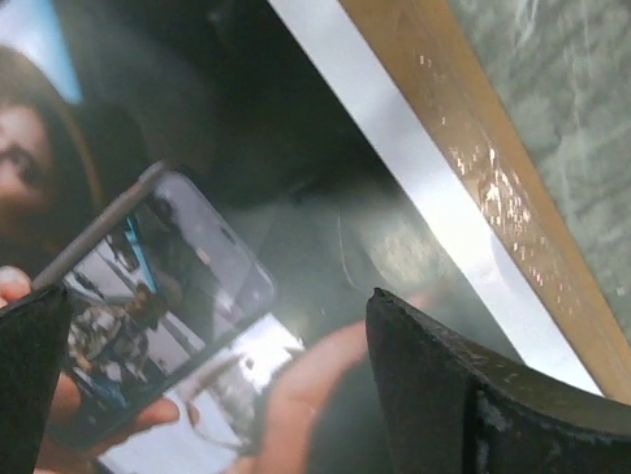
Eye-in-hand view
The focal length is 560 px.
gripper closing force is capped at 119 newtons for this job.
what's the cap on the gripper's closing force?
it's capped at 119 newtons.
Which lies at a shorter distance from the camera: pixel (436,334) or pixel (80,47)?
pixel (436,334)
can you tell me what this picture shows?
it's a close-up of a glossy printed picture of a person and a hand-held phone, with white and brown strips along its edge, a grey-green surface beyond, and dark gripper fingers at the bottom.
From this vantage point, how far off is pixel (457,39) in meters? No need to be exact. Number only.
0.18
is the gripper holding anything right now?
no, there's nothing held between its dark fingers.
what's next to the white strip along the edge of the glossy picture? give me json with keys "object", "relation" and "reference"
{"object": "shiny brown strip", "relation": "next to", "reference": "white strip"}
i need the depth for the spot at (457,136)
Answer in meters. No need to be exact. Number only.
0.19
